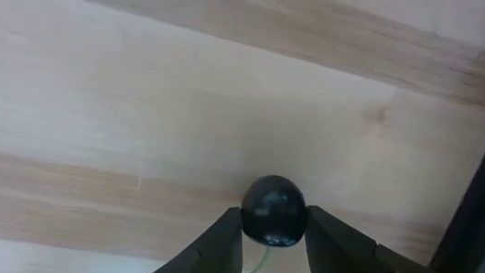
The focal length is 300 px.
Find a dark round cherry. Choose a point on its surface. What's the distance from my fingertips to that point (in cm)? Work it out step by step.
Where the fingertips would meet: pixel (274, 217), depth ≈ 10.9 cm
Dark round cherry: pixel (274, 211), depth ≈ 10.0 cm
Ahead = object depth - fingertip depth = 10.0 - 10.9 = -0.9 cm
Right of the fingertips ≈ -0.1 cm
Down from the fingertips ≈ -0.4 cm
Distance = √(ahead² + right² + down²) = √((-0.9)² + (-0.1)² + (-0.4)²) = 1.0 cm
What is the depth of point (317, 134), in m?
0.113
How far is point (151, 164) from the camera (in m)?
0.109
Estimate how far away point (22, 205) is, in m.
0.109
